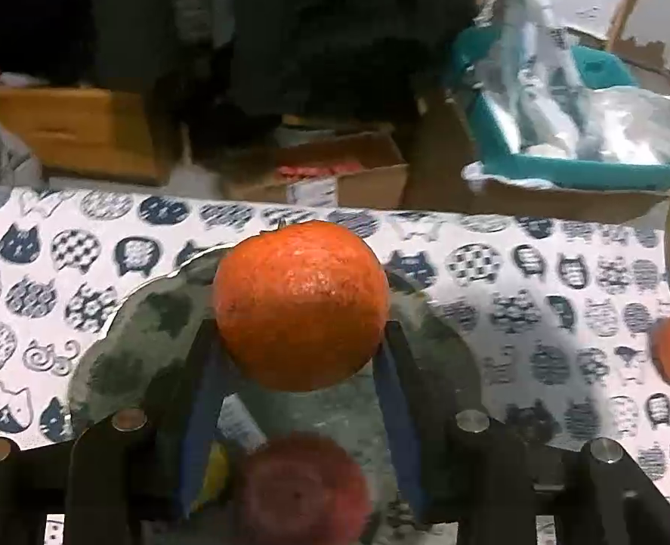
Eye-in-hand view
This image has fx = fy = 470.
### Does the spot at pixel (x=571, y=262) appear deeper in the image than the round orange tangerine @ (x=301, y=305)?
yes

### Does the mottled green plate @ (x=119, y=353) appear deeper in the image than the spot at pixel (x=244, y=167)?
no

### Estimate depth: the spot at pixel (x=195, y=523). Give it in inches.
Close to 9.7 inches.

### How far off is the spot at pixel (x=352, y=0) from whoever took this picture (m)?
Around 0.507 meters.

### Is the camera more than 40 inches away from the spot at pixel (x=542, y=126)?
no

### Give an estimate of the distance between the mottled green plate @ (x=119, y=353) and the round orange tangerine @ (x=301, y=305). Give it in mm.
They're about 237 millimeters apart.

